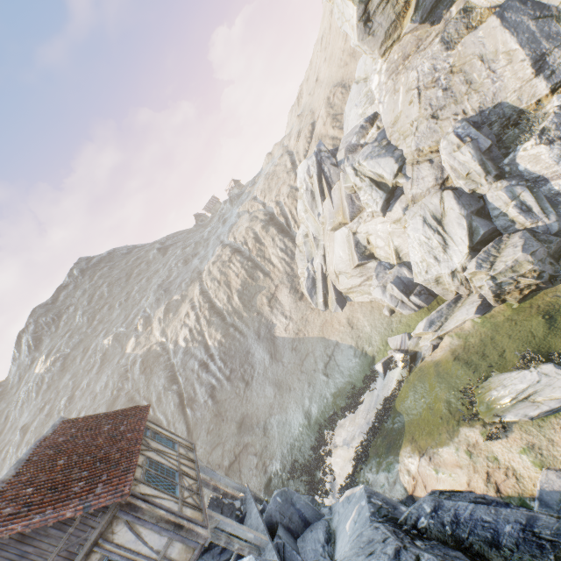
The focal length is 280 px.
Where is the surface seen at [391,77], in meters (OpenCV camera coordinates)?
(8.41, -15.38, 21.27)

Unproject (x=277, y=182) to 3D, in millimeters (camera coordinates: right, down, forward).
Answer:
(-543, -17313, 49688)

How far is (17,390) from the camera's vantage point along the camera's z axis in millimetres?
77375

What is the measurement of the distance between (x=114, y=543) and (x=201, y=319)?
3728 cm

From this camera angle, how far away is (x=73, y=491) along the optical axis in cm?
813

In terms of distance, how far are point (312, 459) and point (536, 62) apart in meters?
27.0

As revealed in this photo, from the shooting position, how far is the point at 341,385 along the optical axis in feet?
75.3

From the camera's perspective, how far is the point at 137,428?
11828 mm

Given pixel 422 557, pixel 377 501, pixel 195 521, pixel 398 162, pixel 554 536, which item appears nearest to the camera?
pixel 422 557

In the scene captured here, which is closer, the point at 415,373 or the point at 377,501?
the point at 377,501

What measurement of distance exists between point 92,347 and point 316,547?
7377cm

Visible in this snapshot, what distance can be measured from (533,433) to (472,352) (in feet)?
16.0

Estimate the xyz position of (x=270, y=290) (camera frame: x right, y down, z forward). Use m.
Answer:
(-1.36, 1.36, 37.78)

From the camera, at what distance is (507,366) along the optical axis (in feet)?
41.1

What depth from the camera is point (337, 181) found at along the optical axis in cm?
2733

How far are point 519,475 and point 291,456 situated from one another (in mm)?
16464

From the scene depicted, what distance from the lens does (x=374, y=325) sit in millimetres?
23469

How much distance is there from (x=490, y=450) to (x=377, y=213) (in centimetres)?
1712

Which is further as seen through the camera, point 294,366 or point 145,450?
point 294,366

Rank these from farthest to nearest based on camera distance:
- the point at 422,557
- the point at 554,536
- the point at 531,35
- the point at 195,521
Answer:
1. the point at 531,35
2. the point at 195,521
3. the point at 554,536
4. the point at 422,557

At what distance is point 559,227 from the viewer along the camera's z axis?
14094 mm

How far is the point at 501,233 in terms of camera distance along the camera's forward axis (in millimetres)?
16672

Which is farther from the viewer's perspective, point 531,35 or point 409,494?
point 531,35
